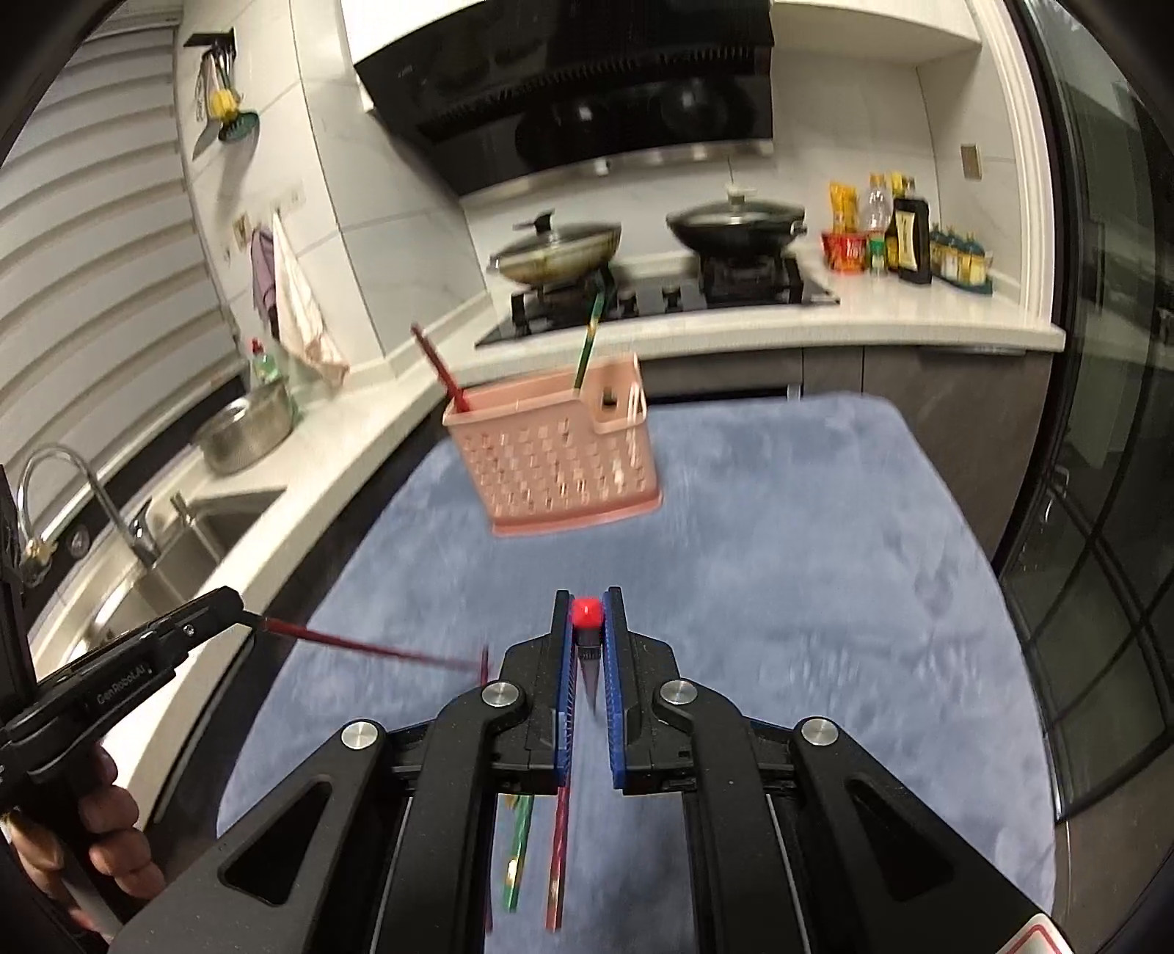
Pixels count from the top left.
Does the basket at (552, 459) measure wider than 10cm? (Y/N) Y
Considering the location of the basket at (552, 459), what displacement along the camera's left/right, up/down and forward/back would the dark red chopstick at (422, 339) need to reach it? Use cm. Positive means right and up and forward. [13.5, -12.4, 0.4]
